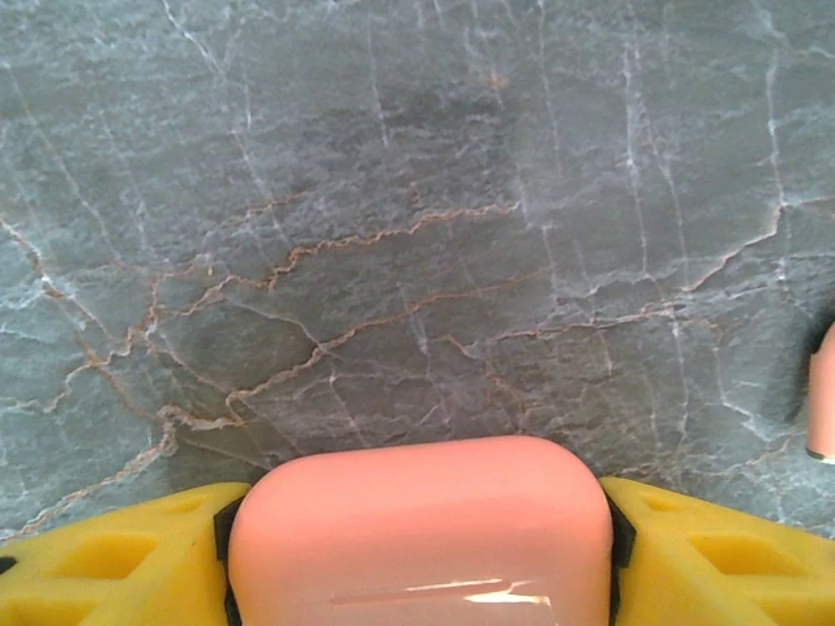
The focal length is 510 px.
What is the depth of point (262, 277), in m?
0.082
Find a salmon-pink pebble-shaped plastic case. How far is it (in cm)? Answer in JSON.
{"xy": [479, 531], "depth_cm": 7.1}
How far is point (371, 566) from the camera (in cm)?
7.2
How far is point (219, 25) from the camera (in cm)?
7.2
